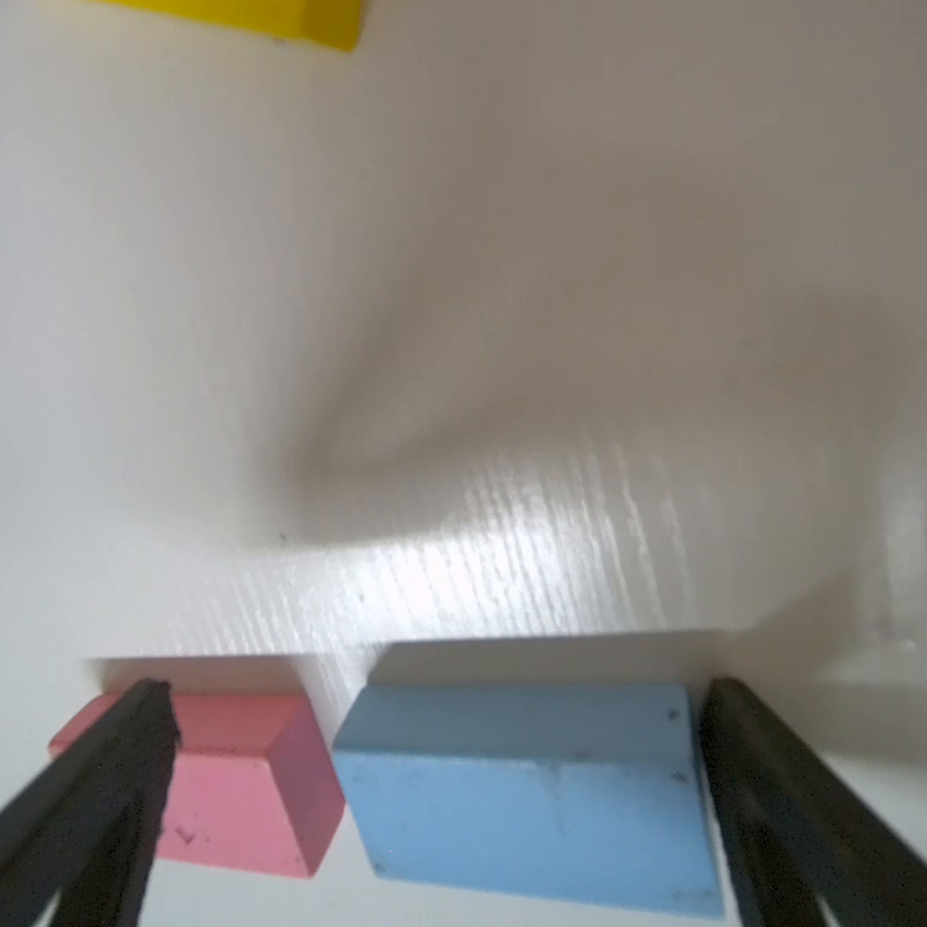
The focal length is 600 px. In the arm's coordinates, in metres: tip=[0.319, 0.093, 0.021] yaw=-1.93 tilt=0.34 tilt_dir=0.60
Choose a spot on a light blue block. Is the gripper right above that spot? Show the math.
Light blue block: pixel (520, 790)
Spot straight below the gripper: (445, 687)
Offset right in the image ~ 0.014 m
Offset up in the image ~ -0.006 m
Image right, in the arm's axes = (cos(yaw), sin(yaw)) = (cos(-1.93), sin(-1.93)) = (-0.352, -0.936)
Image up, in the arm's axes = (-sin(yaw), cos(yaw)) = (0.936, -0.352)
Move = offset right * image right + offset up * image up = 0.014 * (-0.352, -0.936) + (-0.006) * (0.936, -0.352) = (-0.011, -0.011) m
Target = tip + move = (0.319, 0.093) + (-0.011, -0.011) = (0.308, 0.082) m
Distance to move = sqrt((-0.011)**2 + (-0.011)**2) = 0.016 m
Lined up (within 0.02 m)? 0.016 < 0.02, so yes
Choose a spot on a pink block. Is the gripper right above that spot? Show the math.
Pink block: pixel (252, 785)
Spot straight below the gripper: (445, 687)
Offset right in the image ~ -0.035 m
Offset up in the image ~ -0.022 m
Image right, in the arm's axes = (cos(yaw), sin(yaw)) = (cos(-1.93), sin(-1.93)) = (-0.352, -0.936)
Image up, in the arm's axes = (-sin(yaw), cos(yaw)) = (0.936, -0.352)
Move = offset right * image right + offset up * image up = -0.035 * (-0.352, -0.936) + (-0.022) * (0.936, -0.352) = (-0.008, 0.041) m
Target = tip + move = (0.319, 0.093) + (-0.008, 0.041) = (0.311, 0.134) m
Distance to move = sqrt((-0.008)**2 + 0.041**2) = 0.042 m
Lined up (within 0.02 m)? 0.042 >= 0.02, so no
